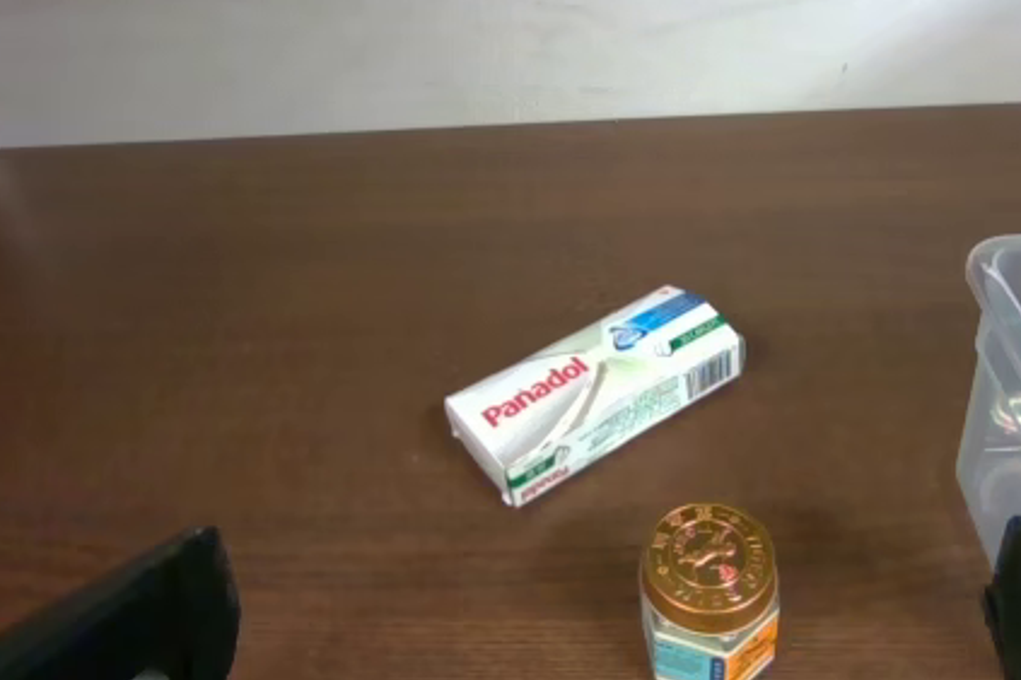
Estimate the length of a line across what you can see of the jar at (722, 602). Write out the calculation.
Real span ≈ 3.8 cm
Edge pixels: (643, 602), (778, 602)
Apparent span = 778 - 643 = 135 px
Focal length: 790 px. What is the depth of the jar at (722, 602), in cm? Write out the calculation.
Depth = focal length * real span / apparent span = 790 * 3.8 / 135 = 22.2 cm
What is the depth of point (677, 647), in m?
0.229
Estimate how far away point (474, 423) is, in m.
0.312
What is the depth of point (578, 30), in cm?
58.6
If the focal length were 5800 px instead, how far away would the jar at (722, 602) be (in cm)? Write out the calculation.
Depth = focal length * real span / apparent span = 5800 * 3.8 / 135 = 163.3 cm
